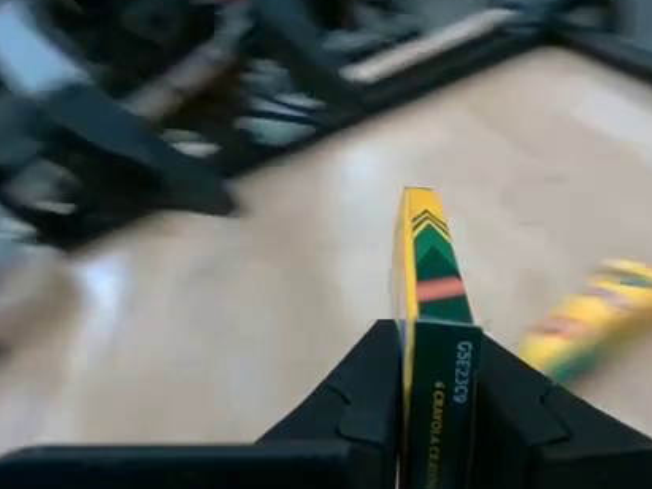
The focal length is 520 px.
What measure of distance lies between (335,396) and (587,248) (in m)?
0.281

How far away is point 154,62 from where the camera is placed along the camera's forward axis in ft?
0.726

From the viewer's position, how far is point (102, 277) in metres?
0.519

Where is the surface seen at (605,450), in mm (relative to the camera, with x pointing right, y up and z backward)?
(31, -23, -53)

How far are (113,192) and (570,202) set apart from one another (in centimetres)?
28.2

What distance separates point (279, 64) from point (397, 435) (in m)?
0.190

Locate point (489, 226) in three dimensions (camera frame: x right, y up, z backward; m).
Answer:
(0.115, 0.013, -0.353)

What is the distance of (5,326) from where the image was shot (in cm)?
46.7

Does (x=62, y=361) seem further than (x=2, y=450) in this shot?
Yes

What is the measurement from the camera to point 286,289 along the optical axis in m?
0.388

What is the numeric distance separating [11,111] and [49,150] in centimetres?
2.1

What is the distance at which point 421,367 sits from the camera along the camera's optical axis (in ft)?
0.236

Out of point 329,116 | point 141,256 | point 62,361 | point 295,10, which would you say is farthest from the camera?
point 329,116

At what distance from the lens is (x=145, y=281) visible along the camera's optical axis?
0.481 metres

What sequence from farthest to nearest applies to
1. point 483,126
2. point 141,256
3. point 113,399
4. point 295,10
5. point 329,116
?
point 329,116 → point 141,256 → point 483,126 → point 113,399 → point 295,10

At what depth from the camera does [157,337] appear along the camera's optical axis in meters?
0.405

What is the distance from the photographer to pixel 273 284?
1.310ft

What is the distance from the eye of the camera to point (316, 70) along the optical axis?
199 millimetres

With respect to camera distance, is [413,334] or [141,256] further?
[141,256]

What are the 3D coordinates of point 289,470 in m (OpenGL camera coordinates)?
(-0.002, -0.015, -0.035)

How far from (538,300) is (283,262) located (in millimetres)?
205

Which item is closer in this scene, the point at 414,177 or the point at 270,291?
the point at 270,291

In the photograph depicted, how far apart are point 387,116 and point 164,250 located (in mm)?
270
